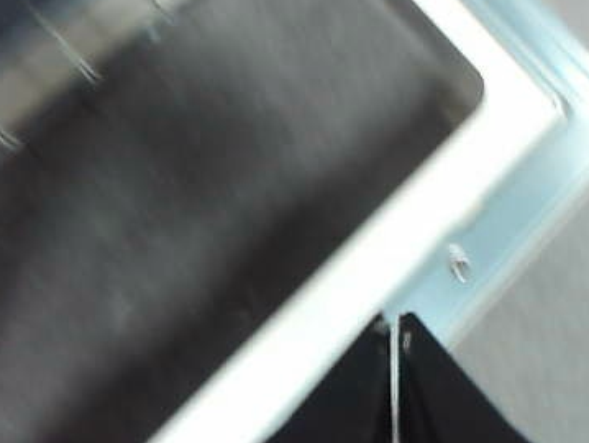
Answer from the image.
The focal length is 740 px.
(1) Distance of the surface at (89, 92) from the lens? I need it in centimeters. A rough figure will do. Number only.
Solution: 26
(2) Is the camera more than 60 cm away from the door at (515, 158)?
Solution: No
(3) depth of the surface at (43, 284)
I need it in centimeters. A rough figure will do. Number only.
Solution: 25
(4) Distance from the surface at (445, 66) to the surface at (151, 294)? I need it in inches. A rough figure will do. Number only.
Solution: 5
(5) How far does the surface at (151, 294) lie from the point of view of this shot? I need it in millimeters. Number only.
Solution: 256
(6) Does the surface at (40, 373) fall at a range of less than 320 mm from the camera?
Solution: Yes
